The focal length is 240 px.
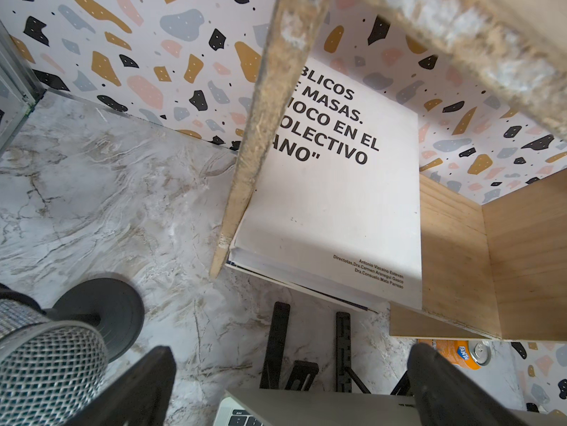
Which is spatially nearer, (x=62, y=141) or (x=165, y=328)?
(x=165, y=328)

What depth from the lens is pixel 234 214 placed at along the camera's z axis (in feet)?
0.581

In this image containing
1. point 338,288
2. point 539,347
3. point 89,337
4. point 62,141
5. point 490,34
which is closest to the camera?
point 490,34

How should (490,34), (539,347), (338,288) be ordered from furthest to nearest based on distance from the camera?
(539,347)
(338,288)
(490,34)

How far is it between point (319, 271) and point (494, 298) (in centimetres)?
31.1

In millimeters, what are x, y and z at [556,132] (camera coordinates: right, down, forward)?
(89, -24, 75)

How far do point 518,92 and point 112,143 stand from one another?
0.546 meters

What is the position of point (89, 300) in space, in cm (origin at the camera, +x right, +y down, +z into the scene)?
(-27.1, 11.5, 34.3)

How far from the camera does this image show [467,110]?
0.394 m

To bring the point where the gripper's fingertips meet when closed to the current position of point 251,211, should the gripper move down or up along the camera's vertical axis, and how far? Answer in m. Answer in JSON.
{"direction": "up", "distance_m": 0.054}

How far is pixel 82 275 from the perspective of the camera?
0.365 m

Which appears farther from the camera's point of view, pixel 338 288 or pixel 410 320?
pixel 410 320

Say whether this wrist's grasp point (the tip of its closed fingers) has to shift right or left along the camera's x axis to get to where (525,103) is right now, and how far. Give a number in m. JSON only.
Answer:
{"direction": "right", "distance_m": 0.069}

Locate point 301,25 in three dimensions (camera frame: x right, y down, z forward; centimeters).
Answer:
(0.5, -5.2, 7.3)

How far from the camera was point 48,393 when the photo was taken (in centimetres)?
12.0

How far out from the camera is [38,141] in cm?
41.9

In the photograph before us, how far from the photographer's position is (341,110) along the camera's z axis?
9.49 inches

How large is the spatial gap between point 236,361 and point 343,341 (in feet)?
0.632

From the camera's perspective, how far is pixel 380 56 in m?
0.349

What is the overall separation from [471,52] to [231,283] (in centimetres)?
41.7

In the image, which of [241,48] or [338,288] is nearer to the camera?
[338,288]

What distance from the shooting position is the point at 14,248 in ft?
1.165

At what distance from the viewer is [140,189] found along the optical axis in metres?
0.438

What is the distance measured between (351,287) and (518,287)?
0.287 m

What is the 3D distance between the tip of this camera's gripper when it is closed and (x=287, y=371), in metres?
0.357

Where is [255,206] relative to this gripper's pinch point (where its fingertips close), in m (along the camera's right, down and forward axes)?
(-0.024, -0.058, 0.079)

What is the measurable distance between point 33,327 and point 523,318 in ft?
1.514
